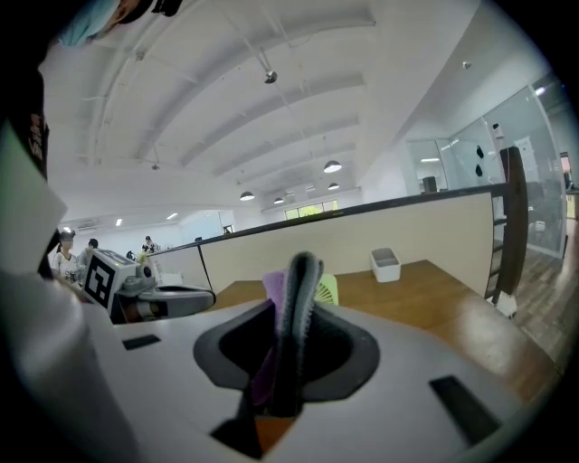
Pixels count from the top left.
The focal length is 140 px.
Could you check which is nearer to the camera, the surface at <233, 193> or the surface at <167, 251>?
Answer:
Should be the surface at <167, 251>.
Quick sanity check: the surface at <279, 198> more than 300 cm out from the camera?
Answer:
yep
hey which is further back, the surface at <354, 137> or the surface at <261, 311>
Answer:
That's the surface at <354, 137>.
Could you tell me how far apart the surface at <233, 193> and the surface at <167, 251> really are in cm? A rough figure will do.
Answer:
Straight line: 493 cm.
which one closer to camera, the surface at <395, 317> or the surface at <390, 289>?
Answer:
The surface at <395, 317>, it seems.
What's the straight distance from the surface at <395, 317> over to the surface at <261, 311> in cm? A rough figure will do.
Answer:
Best guess: 37 cm.
